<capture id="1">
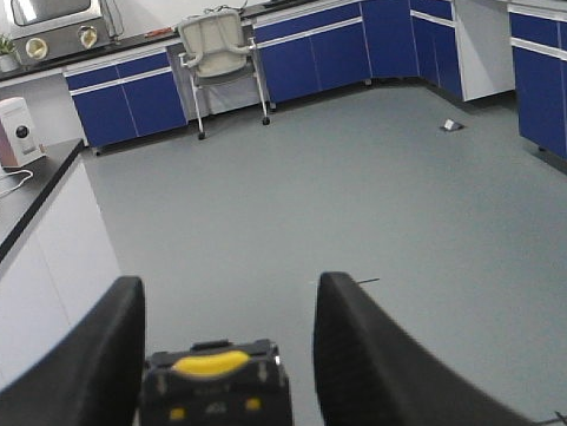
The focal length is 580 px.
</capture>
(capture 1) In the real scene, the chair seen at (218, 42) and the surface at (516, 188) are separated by 2.31 m, point to point.
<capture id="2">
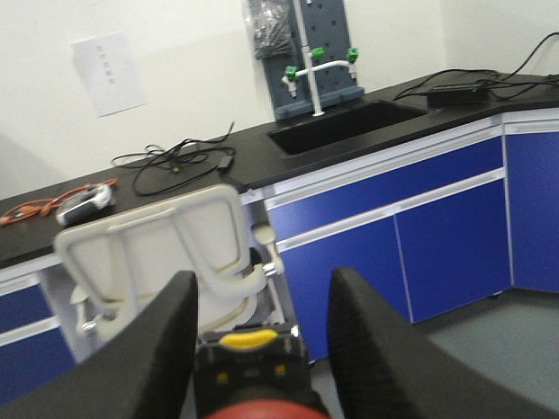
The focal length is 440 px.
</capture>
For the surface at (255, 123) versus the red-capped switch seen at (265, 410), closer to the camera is the red-capped switch seen at (265, 410).
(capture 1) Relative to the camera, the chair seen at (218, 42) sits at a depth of 3.97 m.
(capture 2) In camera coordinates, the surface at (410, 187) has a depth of 1.42 m.
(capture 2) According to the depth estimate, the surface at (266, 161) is 1.43 m from the camera.
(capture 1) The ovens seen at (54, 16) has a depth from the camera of 4.22 m.
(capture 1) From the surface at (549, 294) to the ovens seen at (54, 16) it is 3.87 m.
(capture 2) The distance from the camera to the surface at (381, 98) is 1.83 m.
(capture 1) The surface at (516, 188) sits 2.48 m from the camera.
